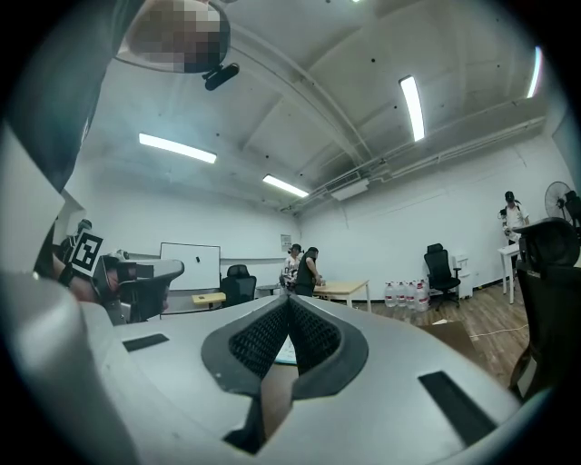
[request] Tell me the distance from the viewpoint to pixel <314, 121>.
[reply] Around 77.4 in.
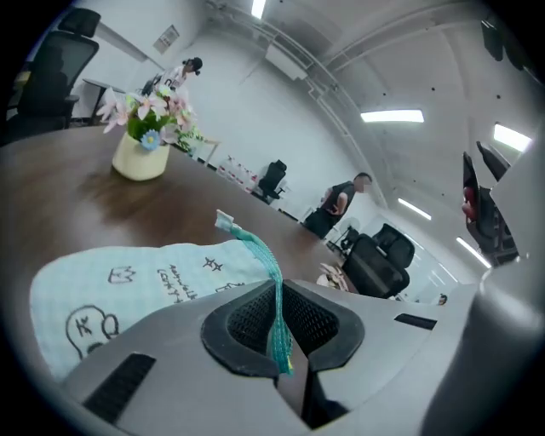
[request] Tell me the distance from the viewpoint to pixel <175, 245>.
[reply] Around 6.2 in.
